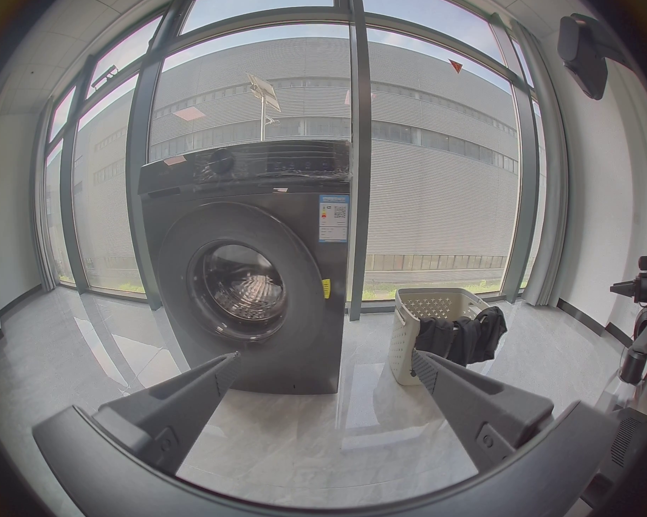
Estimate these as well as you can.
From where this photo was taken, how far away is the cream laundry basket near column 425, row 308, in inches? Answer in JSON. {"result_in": 30.3}
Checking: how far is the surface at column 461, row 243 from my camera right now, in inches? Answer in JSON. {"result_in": 44.7}
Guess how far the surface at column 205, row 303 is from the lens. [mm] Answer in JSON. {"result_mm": 501}
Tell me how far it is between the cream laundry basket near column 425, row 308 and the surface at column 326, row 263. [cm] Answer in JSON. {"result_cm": 61.0}
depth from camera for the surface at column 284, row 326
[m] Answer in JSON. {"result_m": 0.499}
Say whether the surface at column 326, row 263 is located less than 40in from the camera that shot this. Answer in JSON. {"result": true}
